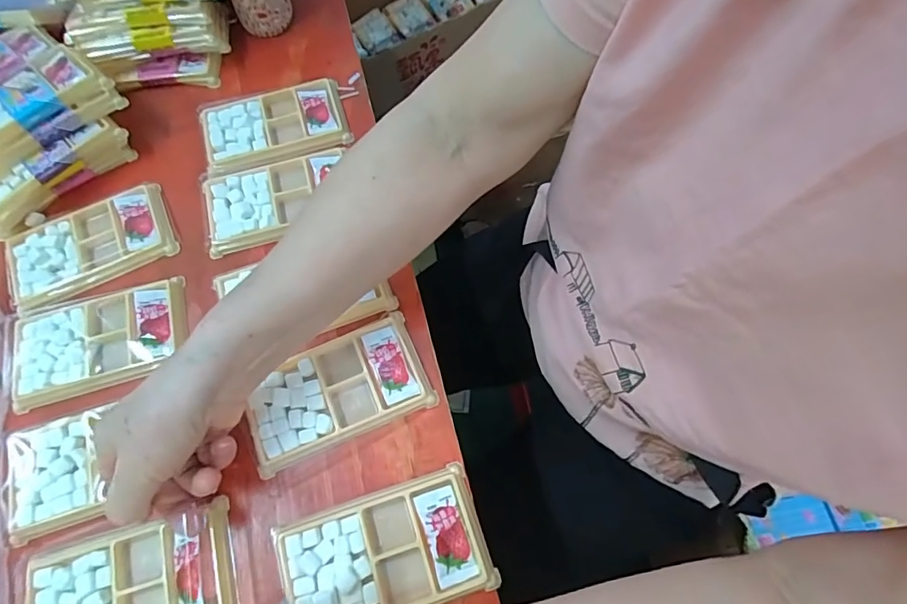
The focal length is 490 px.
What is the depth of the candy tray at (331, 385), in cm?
37.3
